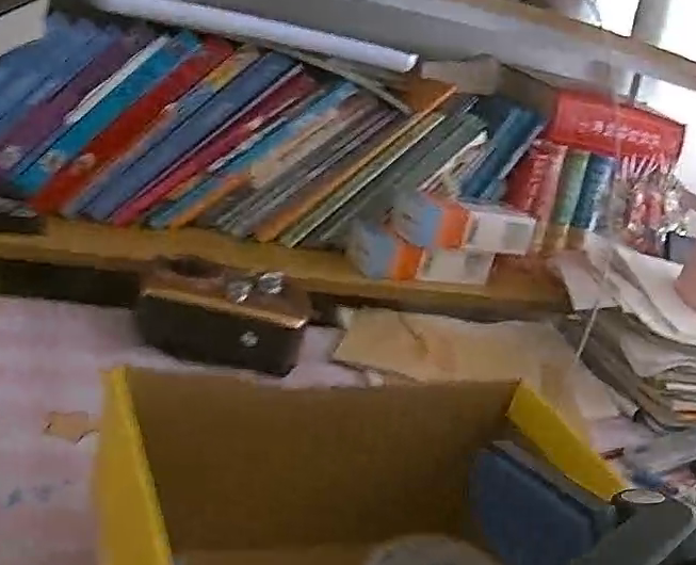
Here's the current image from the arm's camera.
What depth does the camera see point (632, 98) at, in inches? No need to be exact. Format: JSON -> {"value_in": 43}
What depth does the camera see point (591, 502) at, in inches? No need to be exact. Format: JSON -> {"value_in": 4}
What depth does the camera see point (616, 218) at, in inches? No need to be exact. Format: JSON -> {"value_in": 34}
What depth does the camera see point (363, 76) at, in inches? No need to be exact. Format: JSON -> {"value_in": 30}
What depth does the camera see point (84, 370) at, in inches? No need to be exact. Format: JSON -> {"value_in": 22}
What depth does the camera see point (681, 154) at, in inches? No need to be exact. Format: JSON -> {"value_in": 40}
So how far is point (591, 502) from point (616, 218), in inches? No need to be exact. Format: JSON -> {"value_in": 32}
